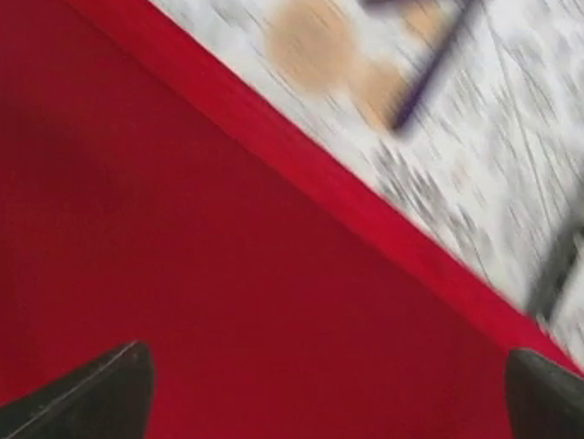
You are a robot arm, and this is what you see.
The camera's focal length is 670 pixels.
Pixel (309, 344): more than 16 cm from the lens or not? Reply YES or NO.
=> YES
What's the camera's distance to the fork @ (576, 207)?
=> ~35 cm
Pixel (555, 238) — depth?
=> ~35 cm
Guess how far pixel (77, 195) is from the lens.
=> ~25 cm
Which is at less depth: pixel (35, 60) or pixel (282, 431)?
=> Pixel (35, 60)
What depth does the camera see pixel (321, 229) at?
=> ~29 cm
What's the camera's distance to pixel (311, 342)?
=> ~30 cm
